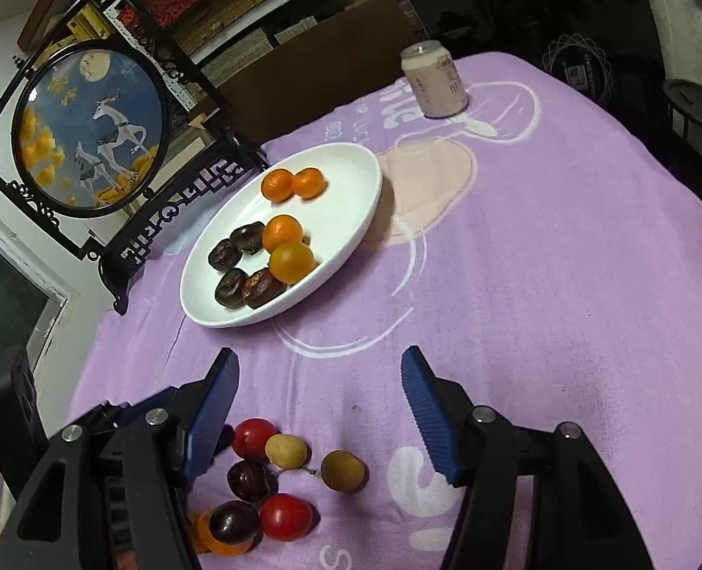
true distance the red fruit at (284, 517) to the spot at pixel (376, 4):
45.6in
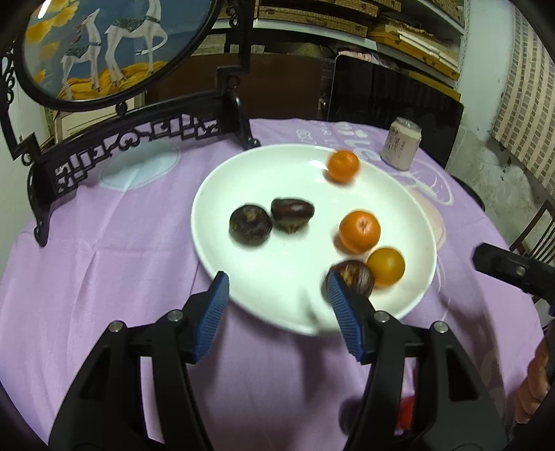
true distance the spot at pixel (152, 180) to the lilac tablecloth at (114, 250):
5.0in
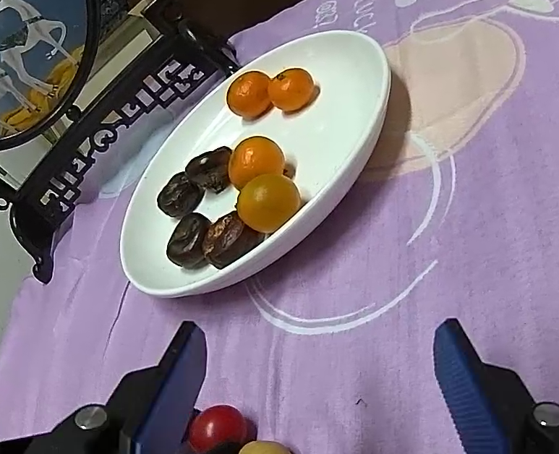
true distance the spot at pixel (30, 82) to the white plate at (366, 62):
16.0in
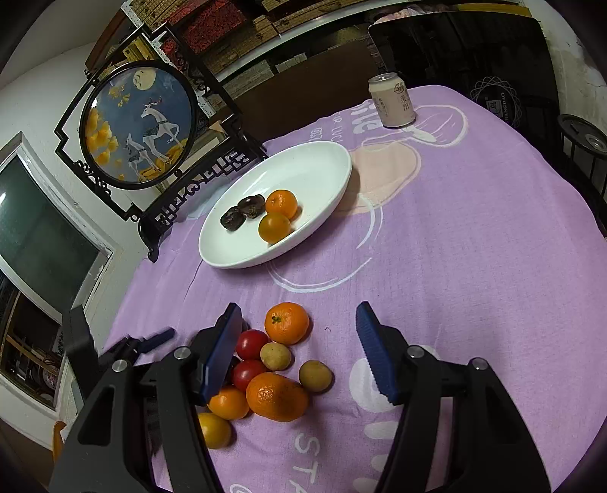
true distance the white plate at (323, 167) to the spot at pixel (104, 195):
21.3in
